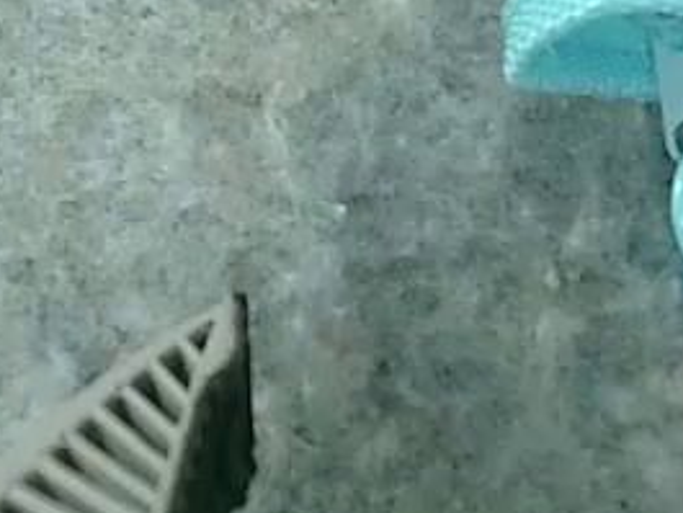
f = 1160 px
Operator: Say the depth of the spot at (576, 509).
Robot: about 14.3 cm
Operator: depth from camera for the spot at (576, 478)
Robot: about 14.4 cm
Operator: Distance of the spot at (496, 228) from the lens?
Robot: about 15.2 cm
Operator: quick q: the spot at (555, 331) under 20 cm from the cam? True or false?
Robot: true
Operator: Depth reading at the spot at (336, 429)?
Robot: about 14.4 cm
Operator: What distance separates the spot at (364, 11) from the camera?
Robot: about 16.0 cm
Operator: What distance separates the spot at (488, 442) from the camera?
Robot: about 14.5 cm
